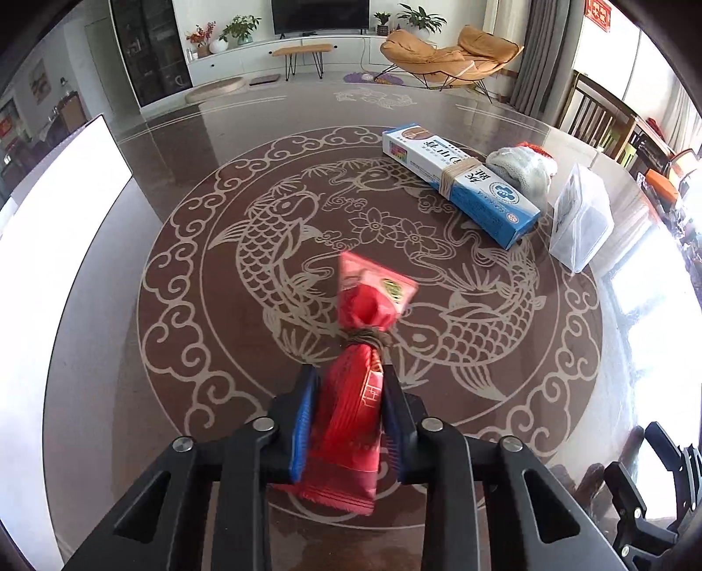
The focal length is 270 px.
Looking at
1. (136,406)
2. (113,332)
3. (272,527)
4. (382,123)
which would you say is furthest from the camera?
(382,123)

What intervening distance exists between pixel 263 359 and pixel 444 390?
0.311ft

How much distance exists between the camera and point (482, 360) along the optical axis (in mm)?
132

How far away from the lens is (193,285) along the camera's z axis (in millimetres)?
156

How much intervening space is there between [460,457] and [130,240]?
0.270 meters

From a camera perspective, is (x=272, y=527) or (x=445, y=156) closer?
(x=272, y=527)

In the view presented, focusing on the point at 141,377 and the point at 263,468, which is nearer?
the point at 263,468

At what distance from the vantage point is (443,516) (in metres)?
0.043

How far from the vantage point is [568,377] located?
124mm

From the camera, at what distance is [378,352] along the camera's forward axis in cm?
11.6

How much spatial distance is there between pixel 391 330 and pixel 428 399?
0.134 feet

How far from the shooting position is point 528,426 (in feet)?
0.371

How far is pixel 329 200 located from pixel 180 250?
11.6 centimetres

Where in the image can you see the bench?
(311, 49)

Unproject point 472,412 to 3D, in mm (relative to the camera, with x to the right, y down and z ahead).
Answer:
(66, 55, 120)

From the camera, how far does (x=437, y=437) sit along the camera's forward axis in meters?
0.070

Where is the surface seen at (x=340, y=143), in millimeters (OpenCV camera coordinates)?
(-3, -156, 228)

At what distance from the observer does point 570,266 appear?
0.157m

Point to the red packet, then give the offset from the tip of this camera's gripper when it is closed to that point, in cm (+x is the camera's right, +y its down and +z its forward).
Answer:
(355, 395), offset (0.5, 0.0, -3.2)
